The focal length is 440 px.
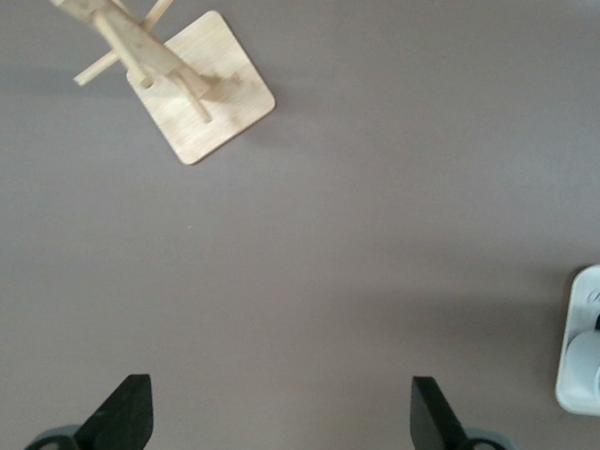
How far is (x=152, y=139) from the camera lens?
2.145 ft

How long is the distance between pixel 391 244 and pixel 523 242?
190mm

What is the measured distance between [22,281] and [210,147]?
36.6cm

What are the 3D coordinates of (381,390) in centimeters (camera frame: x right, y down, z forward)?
(12.4, 25.2, 66.0)

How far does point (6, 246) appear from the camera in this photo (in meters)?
0.682

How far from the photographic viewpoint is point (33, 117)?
0.663 m

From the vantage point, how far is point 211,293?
66.6 cm

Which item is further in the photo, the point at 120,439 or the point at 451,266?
the point at 451,266

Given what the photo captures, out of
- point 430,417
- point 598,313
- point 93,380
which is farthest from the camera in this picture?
point 93,380

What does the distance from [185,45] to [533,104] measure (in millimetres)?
499

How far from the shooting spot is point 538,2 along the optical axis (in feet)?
1.966

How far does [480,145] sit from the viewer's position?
0.621 meters

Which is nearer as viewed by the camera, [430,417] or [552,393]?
[430,417]

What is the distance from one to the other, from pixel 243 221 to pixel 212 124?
147 mm

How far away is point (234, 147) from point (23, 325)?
437 mm

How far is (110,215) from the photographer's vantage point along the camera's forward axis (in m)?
0.667

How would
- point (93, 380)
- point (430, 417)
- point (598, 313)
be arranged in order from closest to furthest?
point (430, 417) < point (598, 313) < point (93, 380)

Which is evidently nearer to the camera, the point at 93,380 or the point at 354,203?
the point at 354,203

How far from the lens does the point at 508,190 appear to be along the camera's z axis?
2.046ft

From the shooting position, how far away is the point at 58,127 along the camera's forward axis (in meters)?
0.662

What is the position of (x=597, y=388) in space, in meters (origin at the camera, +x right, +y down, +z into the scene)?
(0.386, 0.212, 0.553)

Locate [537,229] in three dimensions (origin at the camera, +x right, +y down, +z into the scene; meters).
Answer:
(0.343, 0.007, 0.625)

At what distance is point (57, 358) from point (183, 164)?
1.210 feet
